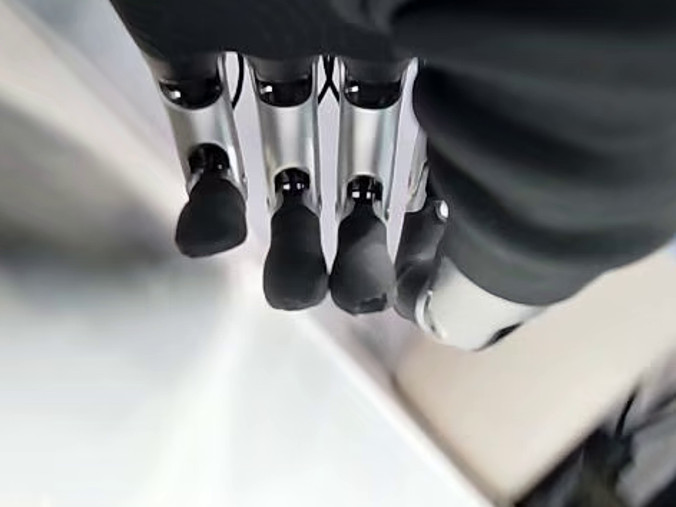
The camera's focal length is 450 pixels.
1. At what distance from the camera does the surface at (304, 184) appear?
14.4 cm
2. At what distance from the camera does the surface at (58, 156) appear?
16.6 cm
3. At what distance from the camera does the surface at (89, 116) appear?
18.0 cm
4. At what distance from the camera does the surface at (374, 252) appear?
13.0 cm
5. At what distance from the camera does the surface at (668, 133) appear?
5.4 cm
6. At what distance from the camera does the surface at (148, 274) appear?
16.4 cm
